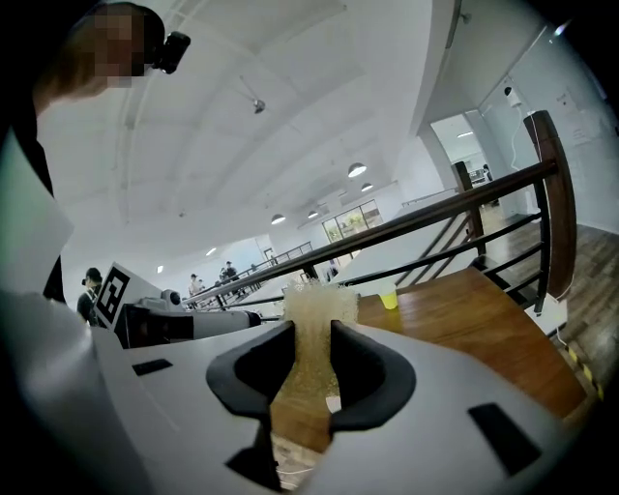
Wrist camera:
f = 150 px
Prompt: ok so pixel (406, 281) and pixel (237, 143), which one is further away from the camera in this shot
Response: Pixel (237, 143)

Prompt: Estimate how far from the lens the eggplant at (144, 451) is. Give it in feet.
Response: No eggplant visible

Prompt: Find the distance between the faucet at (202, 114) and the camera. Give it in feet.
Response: Not in view

